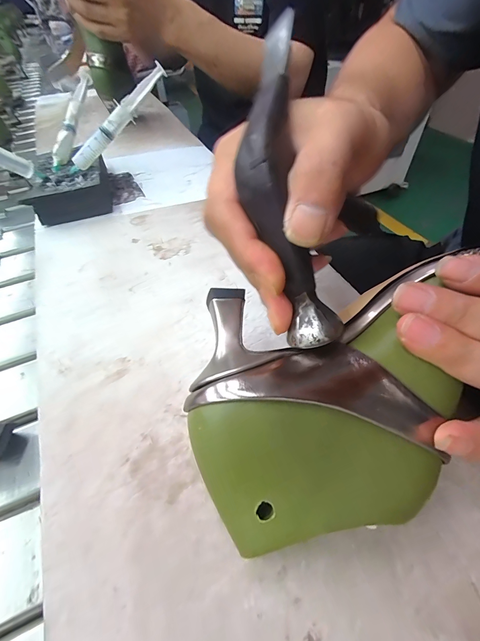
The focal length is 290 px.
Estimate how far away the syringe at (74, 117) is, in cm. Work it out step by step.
Endpoints: (85, 66), (57, 169)
Physical span: about 13.3 cm
Span in pixels = sqrt((85 - 57)^2 + (169 - 66)^2) = 107 px
Distance = focal length * physical span / span in pixels = 290 * 13.3 / 107 = 36.0 cm
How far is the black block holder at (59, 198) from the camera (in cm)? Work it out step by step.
Endpoints: (19, 201), (113, 201)
Physical span: about 10.7 cm
Span in pixels = 113 - 19 = 94 px
Distance = focal length * physical span / span in pixels = 290 * 10.7 / 94 = 33.0 cm
